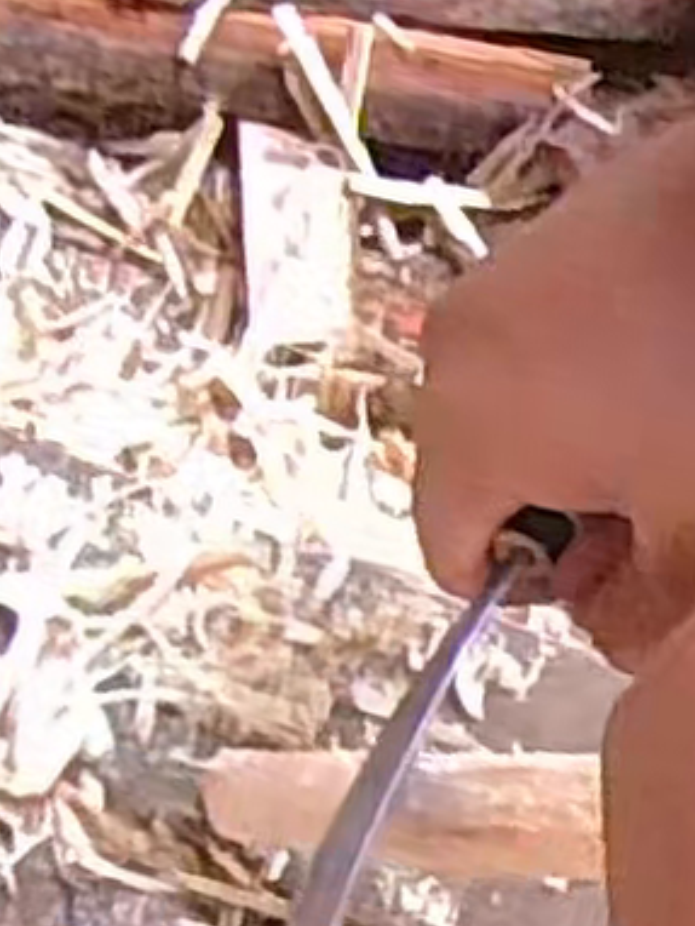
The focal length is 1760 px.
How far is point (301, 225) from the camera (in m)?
0.609
